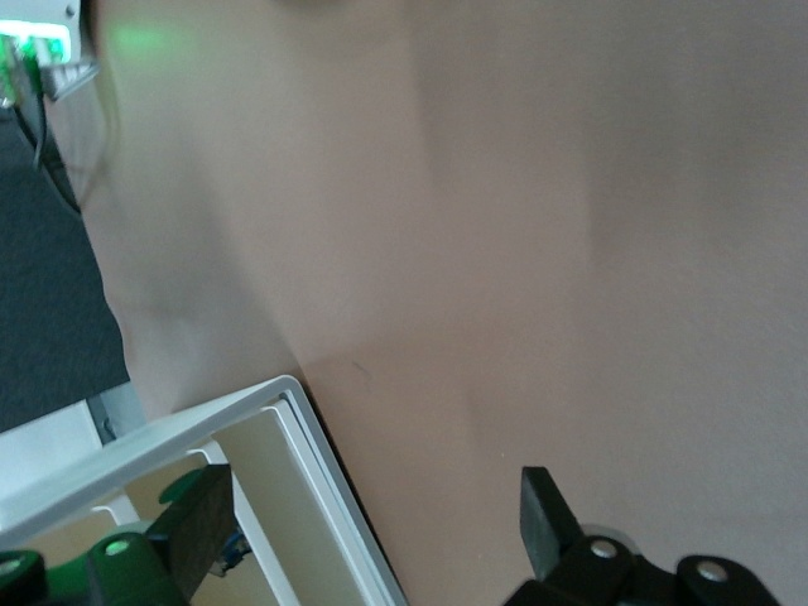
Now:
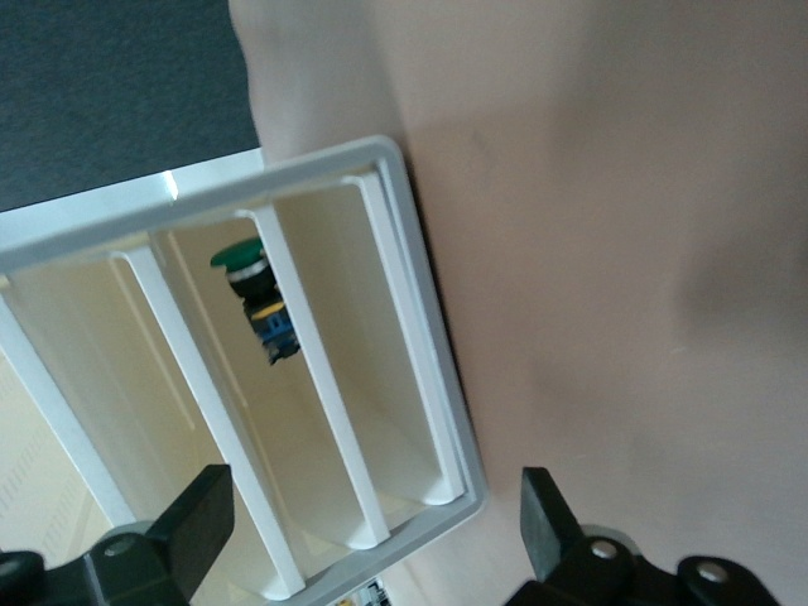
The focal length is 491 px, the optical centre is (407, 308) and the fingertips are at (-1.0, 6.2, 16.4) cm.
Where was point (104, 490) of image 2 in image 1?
out of view
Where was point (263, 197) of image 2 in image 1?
[208, 435]
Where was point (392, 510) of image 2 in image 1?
out of view
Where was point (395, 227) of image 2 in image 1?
[305, 434]
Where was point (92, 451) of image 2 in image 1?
out of view
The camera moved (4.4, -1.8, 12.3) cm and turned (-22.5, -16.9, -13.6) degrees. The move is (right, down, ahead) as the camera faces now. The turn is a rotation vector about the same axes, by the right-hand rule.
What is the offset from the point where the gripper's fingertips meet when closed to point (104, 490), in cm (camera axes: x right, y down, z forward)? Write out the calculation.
Same point in image 1: out of view, so can't triangulate
Depth by eye ≈ 25.9 cm
Right of the camera ≈ -16.2 cm
Down from the camera ≈ 9.7 cm
Offset = (right, down, depth) - fingertips = (-16.2, 9.7, 25.9) - (-1.0, 6.2, 16.4) = (-15.2, 3.5, 9.5) cm
If I closed now, would that point be between the fingertips? no
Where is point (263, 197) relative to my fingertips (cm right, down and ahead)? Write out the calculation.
Same point in image 1: (208, 435)
Lens distortion: small
Corrected for the turn = (208, 435) rotated by (22.5, 16.9, 13.6) degrees = (364, 208)
Shift in x = 364 - 263 = 101 px
Pixels from centre = 364 - 407 = -43 px
Depth = (focal length * move right - pixels from centre * move ahead) / shift = (491 * 4.4 - (-43) * 12.3) / 101 = (2160.4 - (-528.9)) / 101 = 2689.3 / 101 = 26.6 cm
Right of the camera = (x - centre x) * depth / focal length = (263 - 407) * 26.6 / 491 = -7.8 cm
Down from the camera = (y - centre y) * depth / focal length = (197 - 308) * 26.6 / 491 = -6.0 cm
Offset = (right, down, depth) - fingertips = (-7.8, -6.0, 26.6) - (-1.0, 6.2, 16.4) = (-6.8, -12.2, 10.2) cm
If I closed now, would that point be between the fingertips? no
